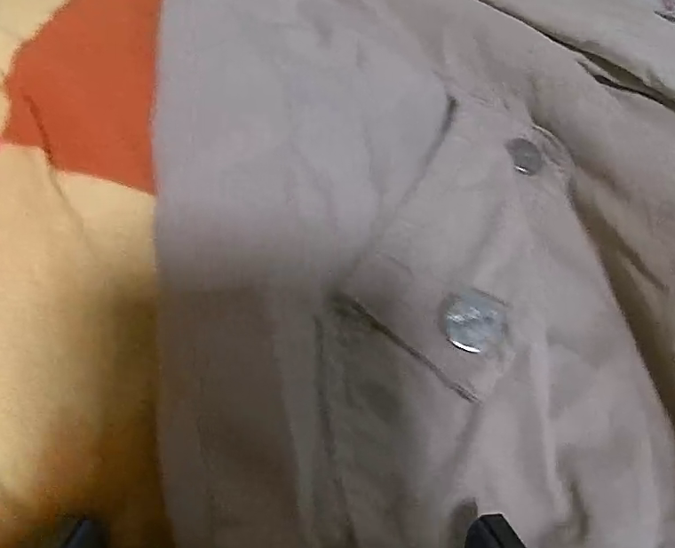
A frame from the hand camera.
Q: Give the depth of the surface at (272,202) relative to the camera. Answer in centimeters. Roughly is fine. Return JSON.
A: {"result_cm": 14}
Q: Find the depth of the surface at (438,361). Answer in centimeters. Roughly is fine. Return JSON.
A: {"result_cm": 12}
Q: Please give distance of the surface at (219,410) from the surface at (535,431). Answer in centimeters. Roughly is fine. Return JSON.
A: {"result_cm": 7}
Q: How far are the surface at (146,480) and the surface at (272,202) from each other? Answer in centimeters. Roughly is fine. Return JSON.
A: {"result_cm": 7}
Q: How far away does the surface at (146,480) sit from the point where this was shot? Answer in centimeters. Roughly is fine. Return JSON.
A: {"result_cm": 10}
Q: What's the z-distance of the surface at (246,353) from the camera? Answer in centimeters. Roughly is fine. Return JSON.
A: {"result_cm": 11}
